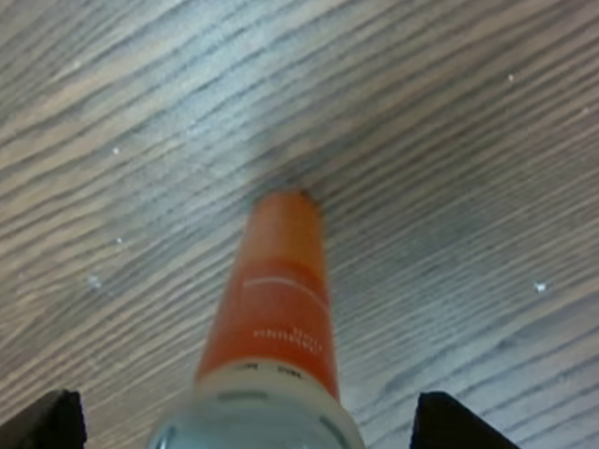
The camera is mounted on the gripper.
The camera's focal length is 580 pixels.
Input: Compare the depth of the spot at (54,220) and the spot at (480,423); which is closer to the camera?
Output: spot at (480,423)
Input: Estimate the camera's range to the spot at (361,226). Use cm.
Output: 21.6
Input: Which has the larger depth value, the spot at (530,87) or the spot at (484,371)?
Output: spot at (484,371)
Input: In this picture, how far from the camera is the spot at (358,222)? Use cm.
Output: 21.6
Input: I'm checking: the spot at (585,45) further than 30 centimeters from the camera? Reply YES or NO.
Output: NO.
Input: Please compute the straight-line distance between the spot at (54,220) and the spot at (530,87). Use cm.
Output: 17.9
